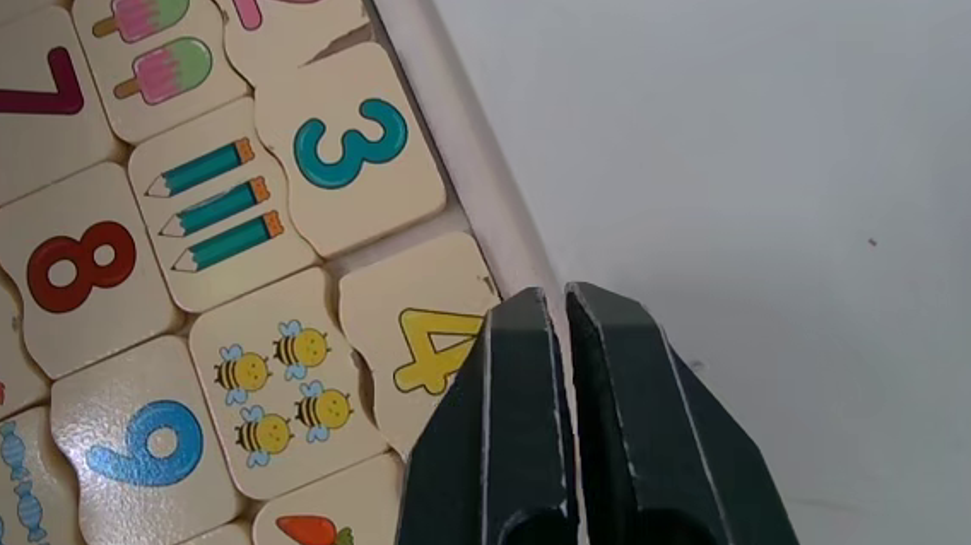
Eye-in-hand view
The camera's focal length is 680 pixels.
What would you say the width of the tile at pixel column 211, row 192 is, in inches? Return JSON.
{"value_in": 1.1}
